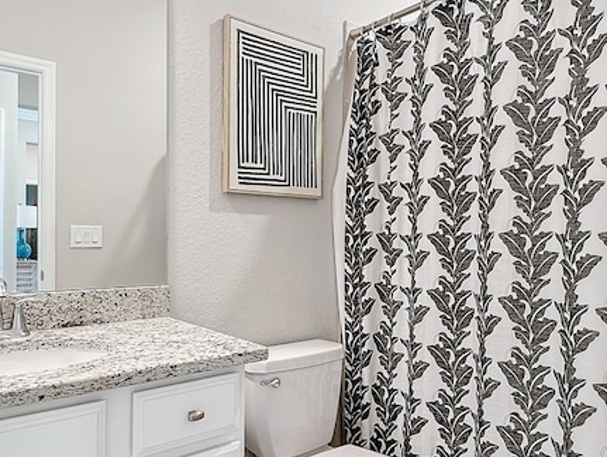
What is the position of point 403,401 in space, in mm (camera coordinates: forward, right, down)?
(1861, 354, 615)

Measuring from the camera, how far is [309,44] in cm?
201

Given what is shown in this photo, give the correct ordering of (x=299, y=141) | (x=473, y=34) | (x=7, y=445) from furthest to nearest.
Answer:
1. (x=299, y=141)
2. (x=473, y=34)
3. (x=7, y=445)

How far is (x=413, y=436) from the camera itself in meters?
1.83

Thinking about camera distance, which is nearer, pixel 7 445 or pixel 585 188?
pixel 7 445

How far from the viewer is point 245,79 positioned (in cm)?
181

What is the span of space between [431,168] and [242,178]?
0.64 metres

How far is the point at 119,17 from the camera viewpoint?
1.58 m

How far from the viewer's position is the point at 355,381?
6.68 ft

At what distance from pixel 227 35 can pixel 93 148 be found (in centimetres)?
59

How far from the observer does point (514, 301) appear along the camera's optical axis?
1.53 metres

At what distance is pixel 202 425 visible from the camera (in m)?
1.16

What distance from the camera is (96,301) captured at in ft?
4.95

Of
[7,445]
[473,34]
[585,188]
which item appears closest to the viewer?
[7,445]

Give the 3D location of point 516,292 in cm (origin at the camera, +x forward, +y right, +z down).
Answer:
(153, 62, 19)

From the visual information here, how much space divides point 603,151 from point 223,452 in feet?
3.95

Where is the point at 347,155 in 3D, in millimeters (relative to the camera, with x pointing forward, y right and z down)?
(2083, 172, -289)

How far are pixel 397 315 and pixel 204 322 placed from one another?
0.68m

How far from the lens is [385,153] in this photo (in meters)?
1.94

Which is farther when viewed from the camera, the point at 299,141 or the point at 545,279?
the point at 299,141

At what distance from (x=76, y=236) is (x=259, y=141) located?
700 millimetres

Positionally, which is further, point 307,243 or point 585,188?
point 307,243

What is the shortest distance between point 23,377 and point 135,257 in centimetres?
66
